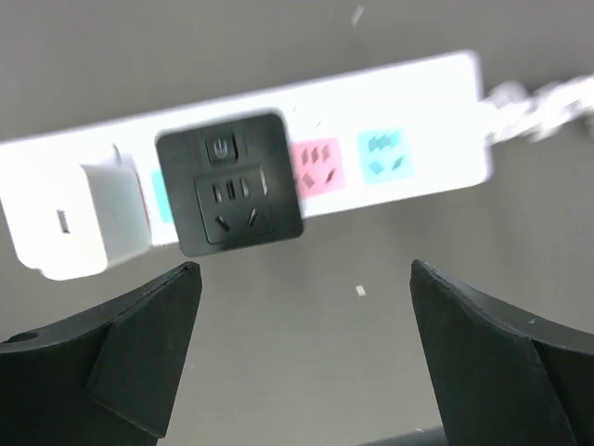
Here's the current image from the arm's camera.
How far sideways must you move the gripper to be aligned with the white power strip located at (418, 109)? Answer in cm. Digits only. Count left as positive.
-6.7
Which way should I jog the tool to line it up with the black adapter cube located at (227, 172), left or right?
left
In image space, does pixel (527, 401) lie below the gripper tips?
yes
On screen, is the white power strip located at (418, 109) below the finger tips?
no
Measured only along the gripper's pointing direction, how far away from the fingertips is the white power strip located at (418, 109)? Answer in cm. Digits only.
10.9
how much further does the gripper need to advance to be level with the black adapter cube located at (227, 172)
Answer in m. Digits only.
0.040
